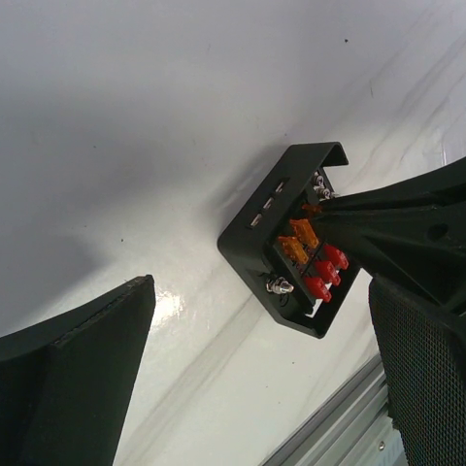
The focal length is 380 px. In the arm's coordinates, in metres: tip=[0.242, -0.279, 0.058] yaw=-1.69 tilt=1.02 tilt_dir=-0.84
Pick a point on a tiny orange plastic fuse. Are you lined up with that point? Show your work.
Tiny orange plastic fuse: at (303, 228)
Going straight down, the gripper lands at: (174, 260)
Offset right in the image ≈ 0.055 m
Offset up in the image ≈ 0.012 m
Image right, in the arm's axes = (cos(yaw), sin(yaw)) = (cos(-1.69), sin(-1.69)) = (-0.119, -0.993)
Image up, in the arm's axes = (-sin(yaw), cos(yaw)) = (0.993, -0.119)
Move = offset right × image right + offset up × image up = 0.055 × (-0.119, -0.993) + 0.012 × (0.993, -0.119) = (0.005, -0.056) m
Target = tip + move = (0.242, -0.279) + (0.005, -0.056) = (0.247, -0.335) m
Length of the move = √(0.005² + (-0.056)²) = 0.056 m
Lined up (within 0.02 m)? 0.056 ≥ 0.02, so no
